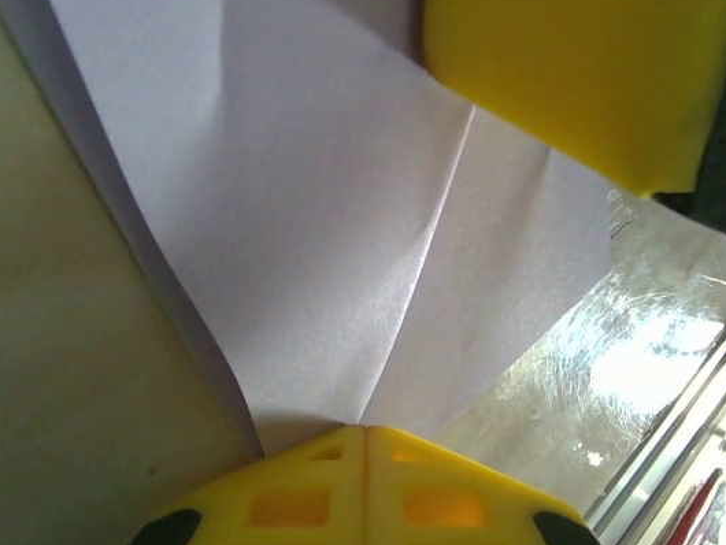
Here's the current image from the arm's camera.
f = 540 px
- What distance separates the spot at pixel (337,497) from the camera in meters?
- 0.07 m
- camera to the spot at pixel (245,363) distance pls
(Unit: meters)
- 0.08 m
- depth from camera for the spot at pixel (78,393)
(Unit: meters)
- 0.06 m
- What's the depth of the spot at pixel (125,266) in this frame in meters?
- 0.06 m
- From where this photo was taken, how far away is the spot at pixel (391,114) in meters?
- 0.08 m
